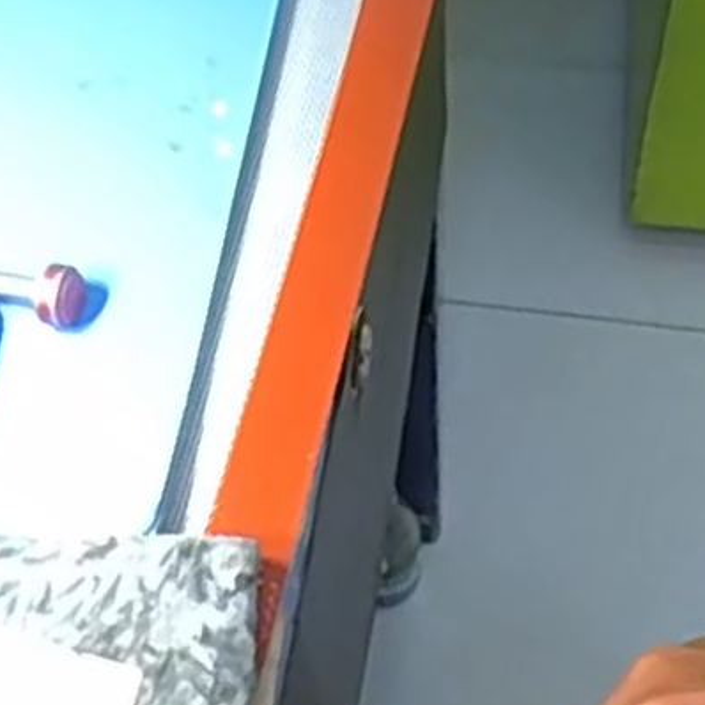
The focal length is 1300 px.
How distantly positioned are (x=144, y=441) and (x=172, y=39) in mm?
149

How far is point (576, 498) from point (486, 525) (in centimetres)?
10.0

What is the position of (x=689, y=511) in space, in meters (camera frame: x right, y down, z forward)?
(0.358, 0.167, 1.384)

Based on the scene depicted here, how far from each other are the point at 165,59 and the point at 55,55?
0.04 meters

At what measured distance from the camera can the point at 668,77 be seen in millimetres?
1157

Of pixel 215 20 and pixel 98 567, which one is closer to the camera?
pixel 98 567

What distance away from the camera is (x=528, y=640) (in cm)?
139.4

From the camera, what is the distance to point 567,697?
4.596 feet

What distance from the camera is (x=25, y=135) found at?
41.4cm

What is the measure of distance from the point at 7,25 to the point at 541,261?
0.95m

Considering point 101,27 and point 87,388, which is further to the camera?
point 101,27

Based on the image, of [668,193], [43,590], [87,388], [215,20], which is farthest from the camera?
[668,193]

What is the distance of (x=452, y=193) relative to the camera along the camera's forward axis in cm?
135.9

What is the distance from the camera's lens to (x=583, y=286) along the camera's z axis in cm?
133.0

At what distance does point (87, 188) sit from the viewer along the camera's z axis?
0.40 meters

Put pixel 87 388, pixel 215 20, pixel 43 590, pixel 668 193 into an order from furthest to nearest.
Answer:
pixel 668 193, pixel 215 20, pixel 87 388, pixel 43 590

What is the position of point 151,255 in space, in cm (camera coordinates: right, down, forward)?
(-5.9, -2.9, 38.1)

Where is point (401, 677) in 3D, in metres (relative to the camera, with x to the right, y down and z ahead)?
(0.051, 0.336, 1.368)

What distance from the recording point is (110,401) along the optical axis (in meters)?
0.36

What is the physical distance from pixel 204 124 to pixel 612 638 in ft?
3.65

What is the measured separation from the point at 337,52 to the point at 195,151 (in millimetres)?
68

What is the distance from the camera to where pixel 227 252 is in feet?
1.26
